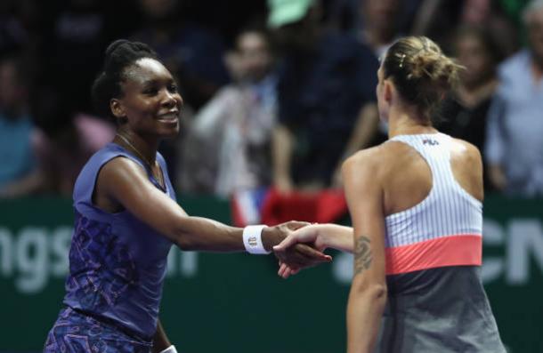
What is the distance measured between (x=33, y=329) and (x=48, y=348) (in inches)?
341

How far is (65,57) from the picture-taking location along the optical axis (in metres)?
19.6

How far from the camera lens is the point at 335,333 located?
630 inches

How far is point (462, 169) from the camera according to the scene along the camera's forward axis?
8.19 metres

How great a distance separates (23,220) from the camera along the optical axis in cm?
1702

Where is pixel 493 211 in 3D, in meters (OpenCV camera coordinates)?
(1.53, 0.24, 15.48)

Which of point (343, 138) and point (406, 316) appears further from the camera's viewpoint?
point (343, 138)

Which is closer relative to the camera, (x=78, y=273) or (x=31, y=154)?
(x=78, y=273)

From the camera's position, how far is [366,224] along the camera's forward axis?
7.85m

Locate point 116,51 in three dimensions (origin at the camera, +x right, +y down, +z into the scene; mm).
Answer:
(-601, -486, 8719)

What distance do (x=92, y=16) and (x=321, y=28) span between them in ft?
8.74

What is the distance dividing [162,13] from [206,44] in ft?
1.71

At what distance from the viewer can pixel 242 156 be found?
54.9ft

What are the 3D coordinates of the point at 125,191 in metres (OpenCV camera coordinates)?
(-0.53, 0.06, 8.22)

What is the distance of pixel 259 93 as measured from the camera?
1694 cm

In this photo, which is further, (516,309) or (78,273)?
(516,309)

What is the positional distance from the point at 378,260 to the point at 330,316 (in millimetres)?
8195

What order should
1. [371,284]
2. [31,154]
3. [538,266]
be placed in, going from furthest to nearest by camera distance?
[31,154]
[538,266]
[371,284]

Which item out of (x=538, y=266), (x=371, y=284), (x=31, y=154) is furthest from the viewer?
(x=31, y=154)

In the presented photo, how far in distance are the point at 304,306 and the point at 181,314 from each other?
38.8 inches

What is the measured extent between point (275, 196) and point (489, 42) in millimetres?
1931

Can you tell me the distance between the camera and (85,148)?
17.8 metres

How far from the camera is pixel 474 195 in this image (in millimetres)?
8211
